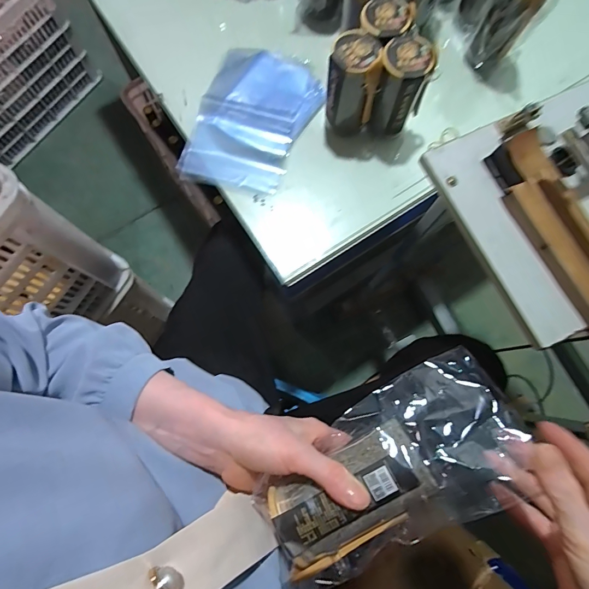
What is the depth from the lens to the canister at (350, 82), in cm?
54.7
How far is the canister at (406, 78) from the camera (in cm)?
54.5
